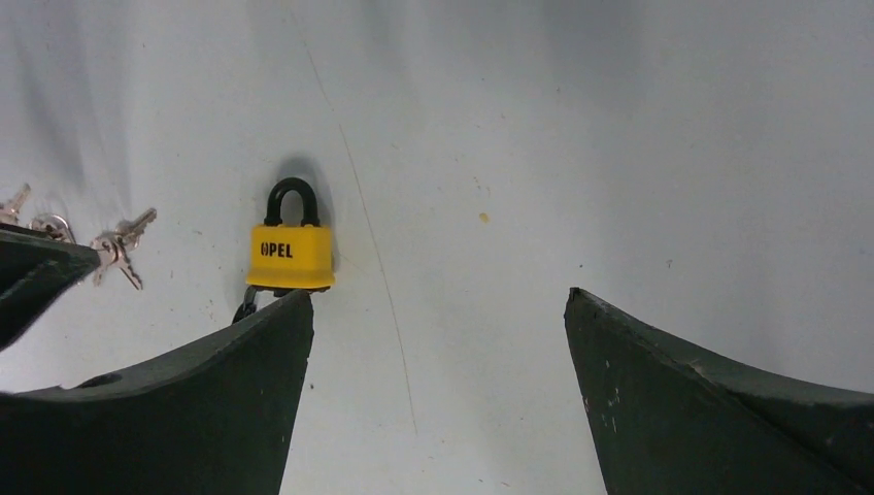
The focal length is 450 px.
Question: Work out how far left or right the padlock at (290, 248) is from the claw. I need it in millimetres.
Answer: 82 millimetres to the left

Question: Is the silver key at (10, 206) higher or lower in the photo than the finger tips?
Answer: higher

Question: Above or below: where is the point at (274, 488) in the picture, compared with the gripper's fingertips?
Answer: below

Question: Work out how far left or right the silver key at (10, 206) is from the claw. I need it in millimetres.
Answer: 317 millimetres to the left

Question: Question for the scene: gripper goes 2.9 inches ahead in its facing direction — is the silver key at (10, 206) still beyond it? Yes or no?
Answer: yes

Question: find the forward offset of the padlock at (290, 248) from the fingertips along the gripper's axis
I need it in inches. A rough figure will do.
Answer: 3 inches

